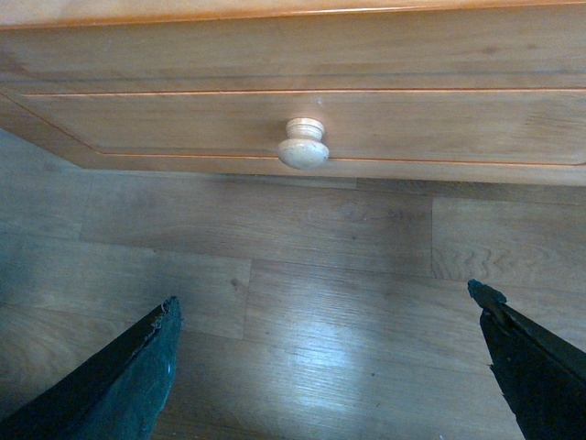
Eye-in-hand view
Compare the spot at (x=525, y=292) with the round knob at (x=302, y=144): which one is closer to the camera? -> The round knob at (x=302, y=144) sits closer.
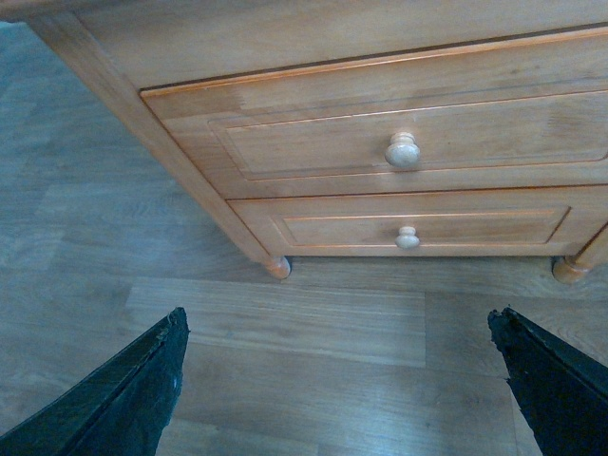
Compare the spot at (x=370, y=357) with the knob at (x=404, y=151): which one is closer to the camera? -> The knob at (x=404, y=151) sits closer.
